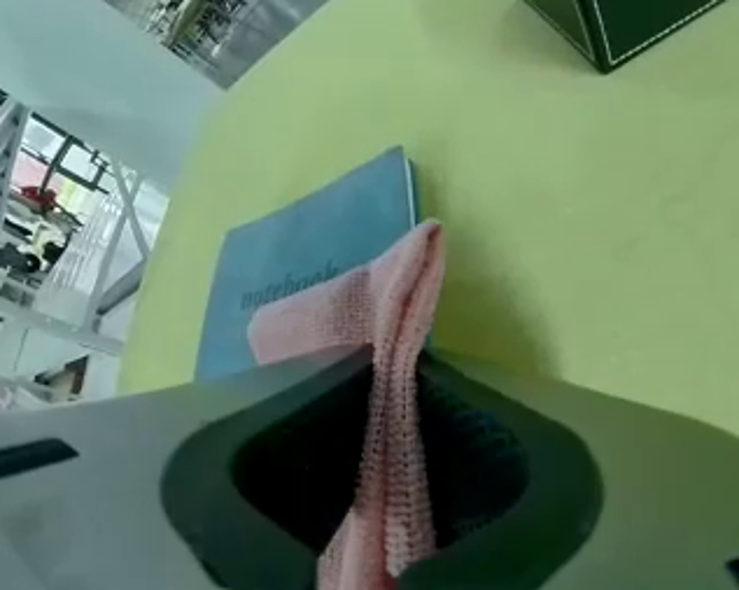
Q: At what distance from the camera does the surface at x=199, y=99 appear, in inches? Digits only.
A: 30.7
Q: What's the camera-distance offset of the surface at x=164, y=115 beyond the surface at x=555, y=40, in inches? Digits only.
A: 23.9
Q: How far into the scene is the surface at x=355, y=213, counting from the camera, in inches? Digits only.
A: 5.9
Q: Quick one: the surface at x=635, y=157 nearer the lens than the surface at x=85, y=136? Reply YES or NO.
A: YES.
